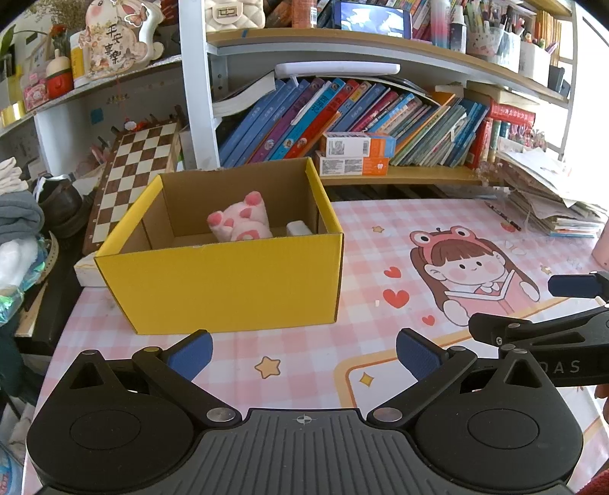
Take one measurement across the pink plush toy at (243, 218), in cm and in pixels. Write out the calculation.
Physical size ~ 8.1 cm
Edges: (209, 228), (266, 213)
Size in the image = sqrt((266 - 209)**2 + (228 - 213)**2) = 59 px
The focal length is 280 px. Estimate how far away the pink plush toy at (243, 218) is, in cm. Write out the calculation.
Depth = focal length * physical size / size in the image = 280 * 8.1 / 59 = 38.4 cm
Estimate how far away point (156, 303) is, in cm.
26.4
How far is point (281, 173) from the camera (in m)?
0.410
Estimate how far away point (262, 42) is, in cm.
41.8
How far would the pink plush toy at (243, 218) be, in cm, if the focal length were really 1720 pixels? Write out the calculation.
Depth = focal length * physical size / size in the image = 1720 * 8.1 / 59 = 236.1 cm
